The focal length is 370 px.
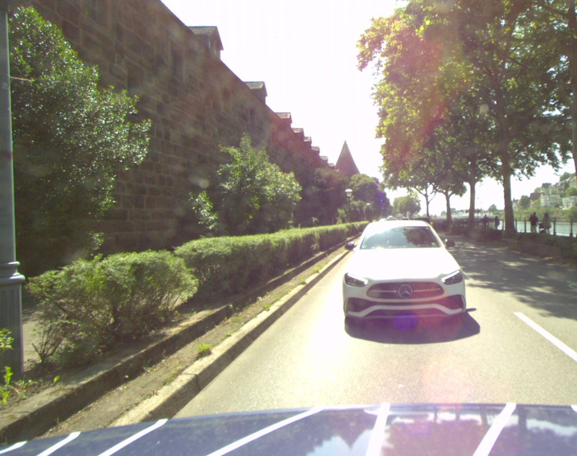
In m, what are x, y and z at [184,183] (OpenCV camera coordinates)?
(-3.79, -1.76, 16.13)

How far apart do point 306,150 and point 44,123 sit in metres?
31.5

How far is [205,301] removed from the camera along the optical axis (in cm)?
594

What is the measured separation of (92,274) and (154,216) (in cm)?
1024

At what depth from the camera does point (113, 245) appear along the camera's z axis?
40.9ft

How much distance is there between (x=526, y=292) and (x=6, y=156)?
9469mm

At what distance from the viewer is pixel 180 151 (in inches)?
622

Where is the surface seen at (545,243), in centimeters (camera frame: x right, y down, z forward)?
(962, 63, 1208)

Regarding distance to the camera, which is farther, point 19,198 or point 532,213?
point 532,213

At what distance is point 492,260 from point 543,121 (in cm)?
1595

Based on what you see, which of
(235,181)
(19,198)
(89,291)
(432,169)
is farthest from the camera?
(432,169)

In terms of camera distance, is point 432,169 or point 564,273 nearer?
point 564,273

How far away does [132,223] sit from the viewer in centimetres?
1318

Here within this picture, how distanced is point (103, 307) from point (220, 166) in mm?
13779

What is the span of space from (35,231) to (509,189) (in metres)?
23.8

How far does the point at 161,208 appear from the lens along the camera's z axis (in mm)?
14682

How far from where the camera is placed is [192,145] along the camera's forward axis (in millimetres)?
16750

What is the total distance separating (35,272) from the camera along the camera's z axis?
8160 mm

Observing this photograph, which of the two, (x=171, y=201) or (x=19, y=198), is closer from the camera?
(x=19, y=198)

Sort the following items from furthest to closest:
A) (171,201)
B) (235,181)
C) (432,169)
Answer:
1. (432,169)
2. (235,181)
3. (171,201)

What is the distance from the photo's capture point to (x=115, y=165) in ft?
29.8

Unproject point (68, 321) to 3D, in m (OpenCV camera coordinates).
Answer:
(-1.84, 0.82, 3.94)

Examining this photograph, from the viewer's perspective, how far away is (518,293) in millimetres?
6944
